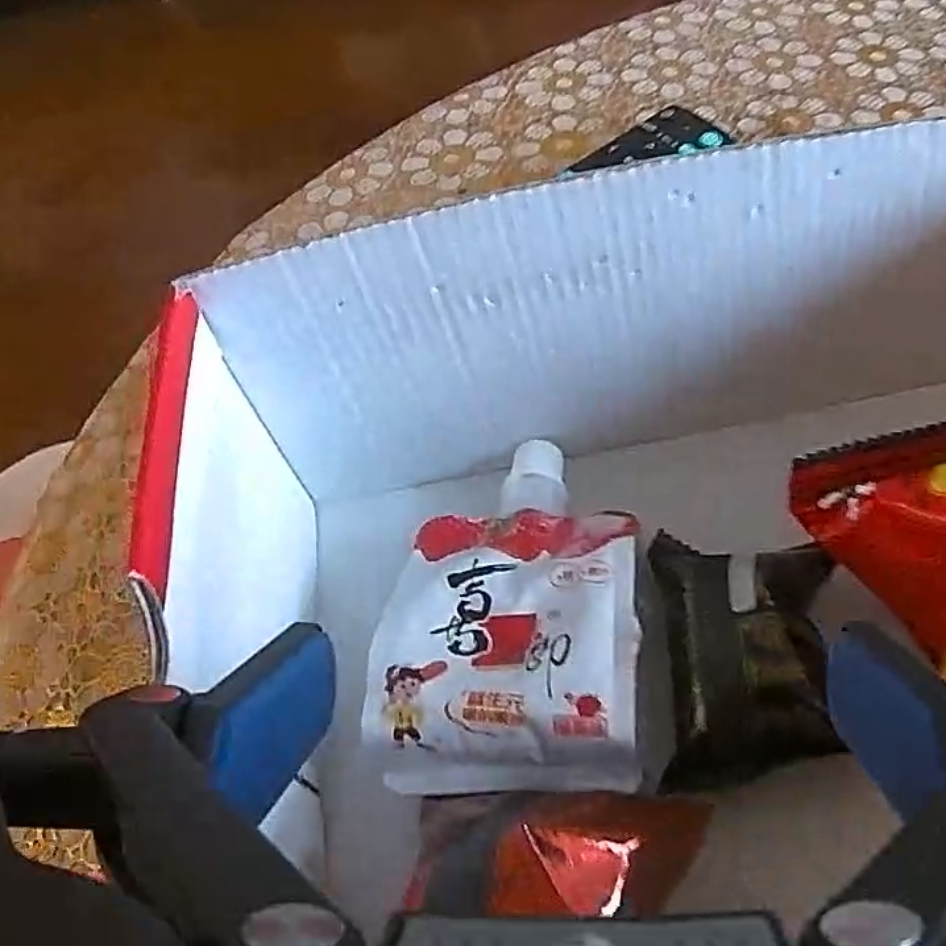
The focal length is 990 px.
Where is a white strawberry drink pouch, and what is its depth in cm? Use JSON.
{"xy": [502, 664], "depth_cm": 24.0}
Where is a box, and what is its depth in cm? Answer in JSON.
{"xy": [693, 326], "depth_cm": 27.7}
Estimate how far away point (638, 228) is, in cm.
24.8
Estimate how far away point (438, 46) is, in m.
1.370
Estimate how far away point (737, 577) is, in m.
0.250
